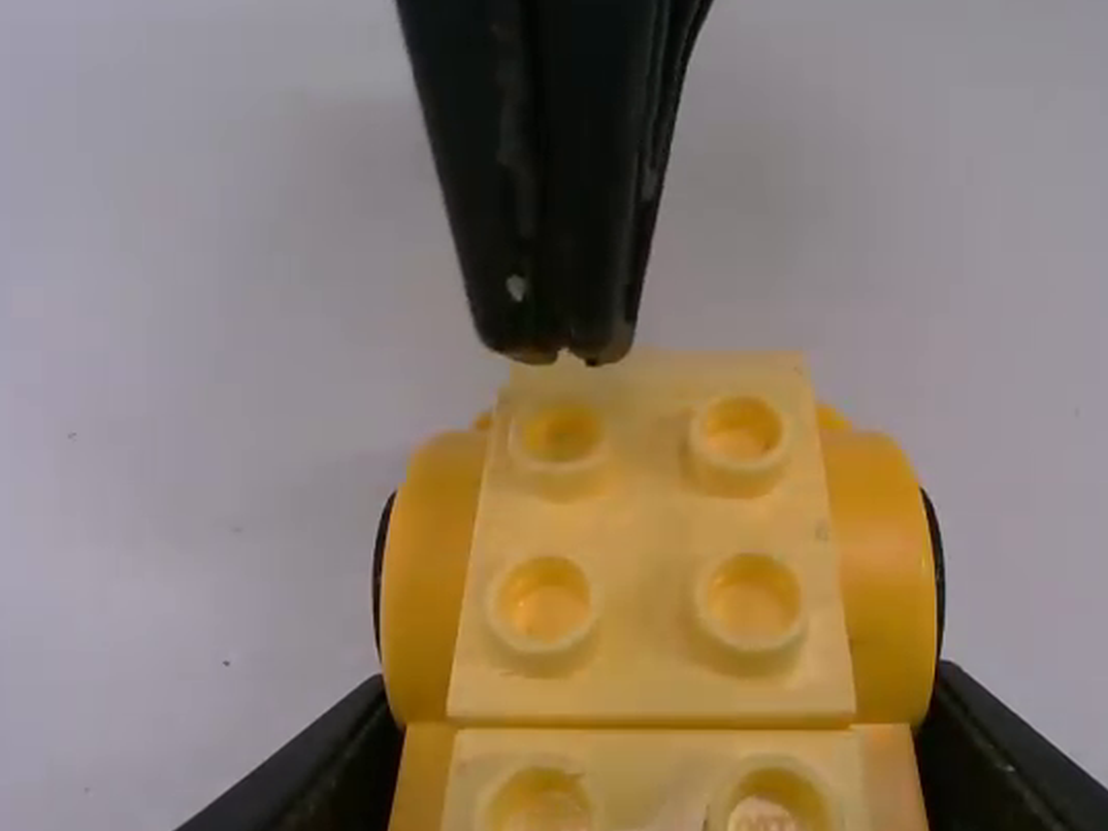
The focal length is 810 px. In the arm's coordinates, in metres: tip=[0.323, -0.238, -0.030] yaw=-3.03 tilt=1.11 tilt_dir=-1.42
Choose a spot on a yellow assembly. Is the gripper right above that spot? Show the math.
Yellow assembly: pixel (638, 543)
Spot straight below the gripper: (659, 716)
Offset right in the picture ~ 0.002 m
Offset up in the picture ~ 0.005 m
Picture right, in the arm's axes = (cos(yaw), sin(yaw)) = (cos(-3.03), sin(-3.03)) = (-0.994, -0.111)
Picture up, in the arm's axes = (-sin(yaw), cos(yaw)) = (0.111, -0.994)
Move = offset right * picture right + offset up * picture up = 0.002 * (-0.994, -0.111) + 0.005 * (0.111, -0.994) = (-0.001, -0.005) m
Goal = tip + move = (0.323, -0.238) + (-0.001, -0.005) = (0.322, -0.243) m
Length of the move = sqrt((-0.001)**2 + (-0.005)**2) = 0.005 m
Lined up (within 0.02 m)? 0.005 < 0.02, so yes
